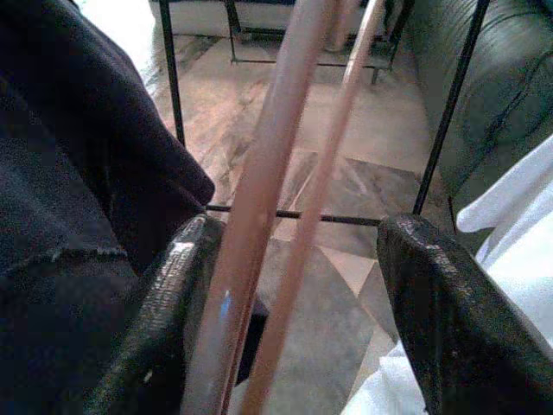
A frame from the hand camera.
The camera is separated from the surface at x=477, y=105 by sixty-three centimetres.
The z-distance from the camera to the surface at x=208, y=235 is eight centimetres.
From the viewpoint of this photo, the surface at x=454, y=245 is seven centimetres away.
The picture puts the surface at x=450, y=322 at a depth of six centimetres.
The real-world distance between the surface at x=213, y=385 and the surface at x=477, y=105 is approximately seventy-one centimetres.
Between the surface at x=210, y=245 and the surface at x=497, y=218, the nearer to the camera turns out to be the surface at x=210, y=245.
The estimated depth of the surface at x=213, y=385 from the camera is six centimetres.
